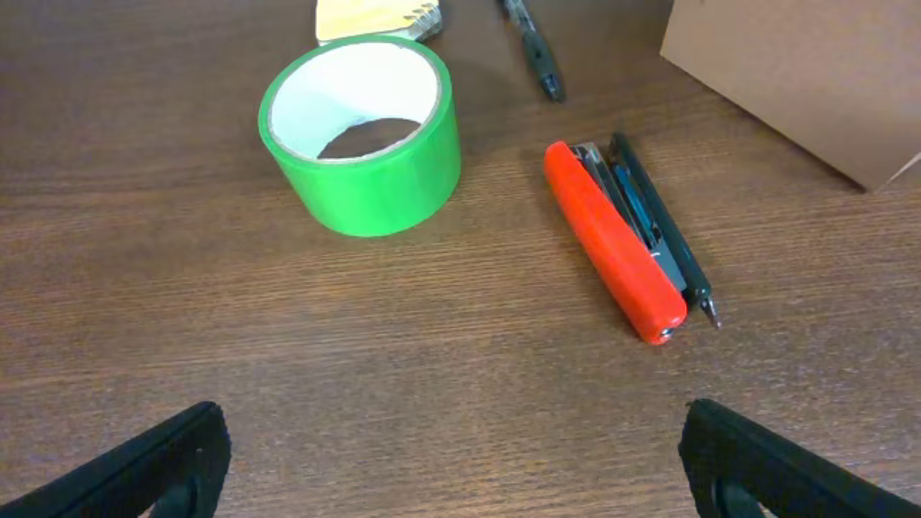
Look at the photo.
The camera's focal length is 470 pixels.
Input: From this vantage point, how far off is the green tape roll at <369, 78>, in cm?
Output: 24.6 cm.
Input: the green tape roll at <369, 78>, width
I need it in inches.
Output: 3.2 in.
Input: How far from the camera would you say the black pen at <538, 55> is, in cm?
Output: 28.1 cm.
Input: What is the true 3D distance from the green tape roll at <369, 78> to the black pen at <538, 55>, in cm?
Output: 10.5 cm.
